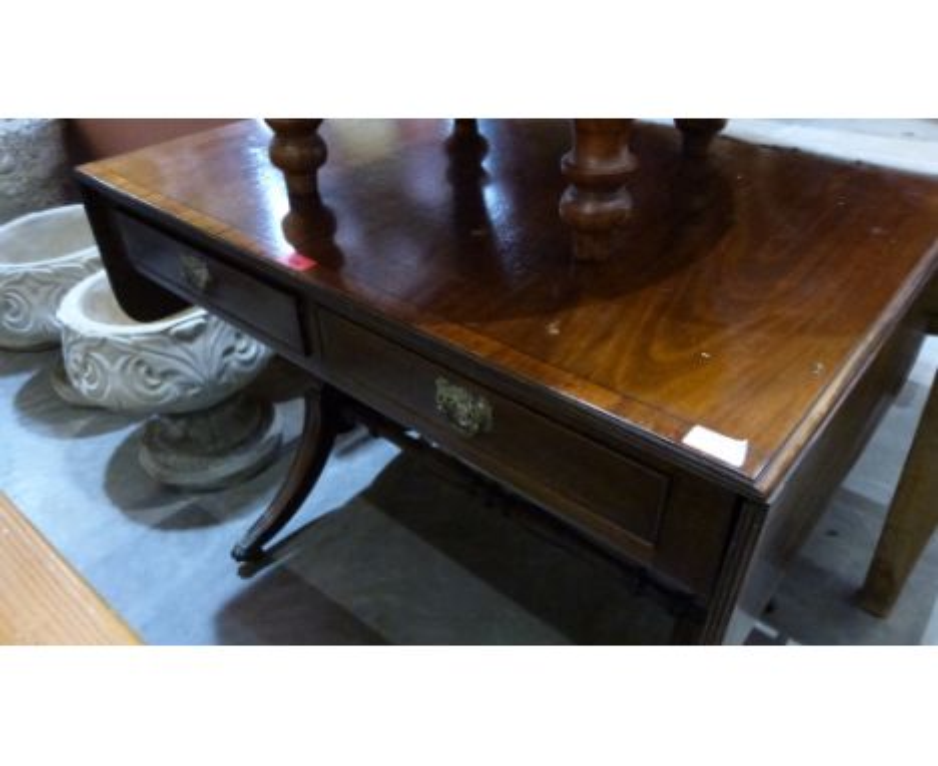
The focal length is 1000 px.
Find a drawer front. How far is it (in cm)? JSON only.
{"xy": [502, 436], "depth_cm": 100.5}
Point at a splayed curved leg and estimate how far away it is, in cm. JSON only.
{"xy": [297, 474], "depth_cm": 159.6}
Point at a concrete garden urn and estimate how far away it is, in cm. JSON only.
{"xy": [171, 386], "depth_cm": 161.5}
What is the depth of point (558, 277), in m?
1.043
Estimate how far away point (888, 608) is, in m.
1.444
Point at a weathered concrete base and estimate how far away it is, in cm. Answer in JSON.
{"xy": [211, 444], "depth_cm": 176.1}
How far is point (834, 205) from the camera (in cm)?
114.8
